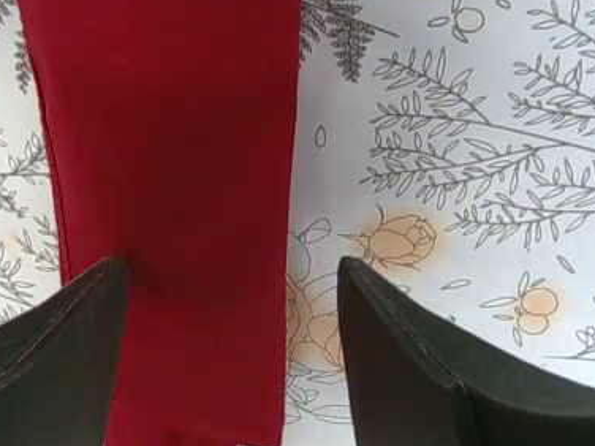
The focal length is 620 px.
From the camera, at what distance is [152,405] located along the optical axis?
192 mm

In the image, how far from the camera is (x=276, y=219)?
172mm

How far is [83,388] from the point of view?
0.344ft

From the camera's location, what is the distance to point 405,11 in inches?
6.25

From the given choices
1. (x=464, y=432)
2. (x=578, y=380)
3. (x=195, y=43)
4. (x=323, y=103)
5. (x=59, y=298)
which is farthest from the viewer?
(x=578, y=380)

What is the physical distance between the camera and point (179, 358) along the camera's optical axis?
186 mm

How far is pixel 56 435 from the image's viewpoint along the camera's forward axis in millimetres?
90

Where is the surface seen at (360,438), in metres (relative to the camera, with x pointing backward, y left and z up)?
(-0.126, -0.012, -0.042)

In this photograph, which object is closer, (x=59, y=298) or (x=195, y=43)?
(x=59, y=298)

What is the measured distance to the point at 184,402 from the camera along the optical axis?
19.0 centimetres

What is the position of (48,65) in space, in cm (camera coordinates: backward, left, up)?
(-15.7, 6.6, 4.2)

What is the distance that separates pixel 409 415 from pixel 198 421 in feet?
0.38

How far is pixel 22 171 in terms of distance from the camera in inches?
7.58

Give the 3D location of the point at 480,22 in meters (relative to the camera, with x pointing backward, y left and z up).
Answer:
(-0.158, -0.046, 0.050)

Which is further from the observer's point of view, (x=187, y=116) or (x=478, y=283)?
(x=478, y=283)

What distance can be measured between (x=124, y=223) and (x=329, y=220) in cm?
6.0

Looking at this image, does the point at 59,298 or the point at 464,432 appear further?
the point at 59,298

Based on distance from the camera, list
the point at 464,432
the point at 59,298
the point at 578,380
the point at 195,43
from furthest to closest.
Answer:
the point at 578,380 → the point at 195,43 → the point at 59,298 → the point at 464,432

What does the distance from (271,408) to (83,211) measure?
81mm

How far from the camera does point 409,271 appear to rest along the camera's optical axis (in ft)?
0.63

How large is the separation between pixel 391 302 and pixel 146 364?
0.10 meters

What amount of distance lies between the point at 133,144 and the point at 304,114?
48 mm

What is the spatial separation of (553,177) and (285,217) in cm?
7.3
